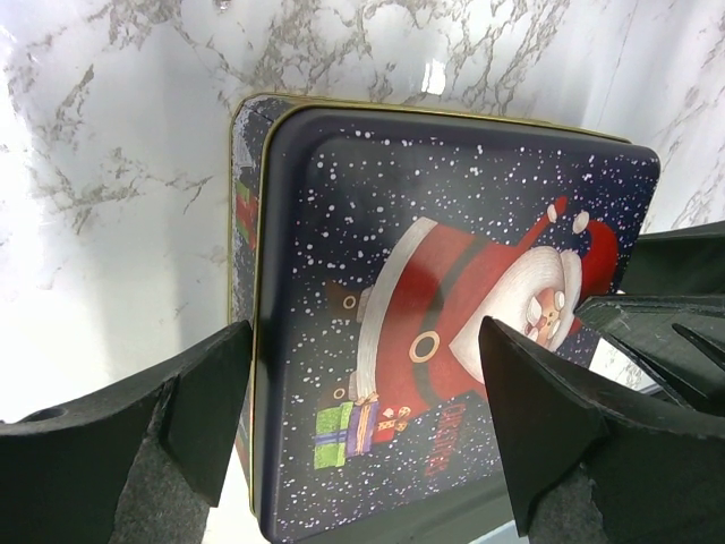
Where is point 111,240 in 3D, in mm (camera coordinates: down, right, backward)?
(-12, -91, -156)

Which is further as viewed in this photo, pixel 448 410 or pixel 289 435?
pixel 448 410

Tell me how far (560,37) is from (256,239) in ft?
0.58

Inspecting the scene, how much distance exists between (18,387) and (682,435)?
20.3 cm

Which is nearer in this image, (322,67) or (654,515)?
(654,515)

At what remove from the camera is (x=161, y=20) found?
134mm

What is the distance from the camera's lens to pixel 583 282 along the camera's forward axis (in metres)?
0.19

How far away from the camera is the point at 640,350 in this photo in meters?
0.19

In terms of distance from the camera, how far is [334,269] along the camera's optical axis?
0.13 metres

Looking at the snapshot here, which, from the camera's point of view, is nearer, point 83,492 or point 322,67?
point 83,492

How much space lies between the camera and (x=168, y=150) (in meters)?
0.15

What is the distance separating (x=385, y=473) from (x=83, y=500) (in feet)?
0.46

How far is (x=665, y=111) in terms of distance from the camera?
268mm

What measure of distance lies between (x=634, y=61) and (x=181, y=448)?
0.28 metres

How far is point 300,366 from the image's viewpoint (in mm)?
141

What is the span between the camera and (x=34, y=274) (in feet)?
0.49

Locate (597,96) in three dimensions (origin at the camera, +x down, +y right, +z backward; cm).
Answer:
(-9.5, 12.2, -23.5)

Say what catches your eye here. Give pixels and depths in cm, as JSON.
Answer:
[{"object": "lid", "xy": [453, 306], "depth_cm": 15.9}]
